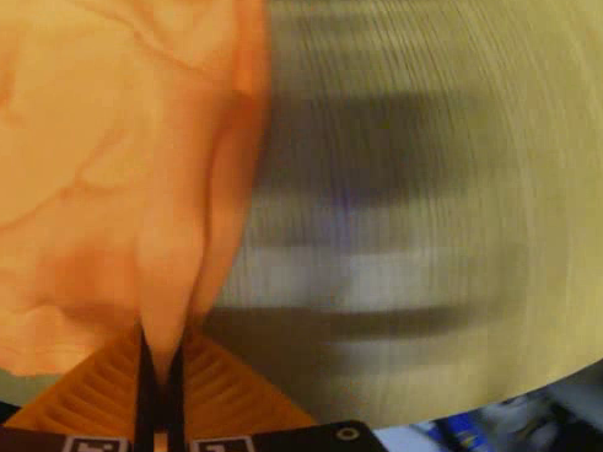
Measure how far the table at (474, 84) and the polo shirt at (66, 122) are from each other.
169 millimetres
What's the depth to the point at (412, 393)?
141 millimetres
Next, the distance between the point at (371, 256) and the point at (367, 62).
81 millimetres
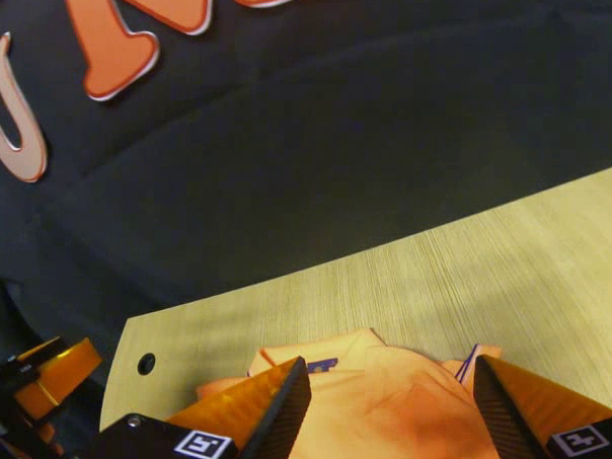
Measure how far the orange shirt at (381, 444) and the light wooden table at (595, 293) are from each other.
281 millimetres
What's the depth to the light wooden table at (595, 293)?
235 millimetres
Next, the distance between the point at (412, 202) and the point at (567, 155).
240 millimetres
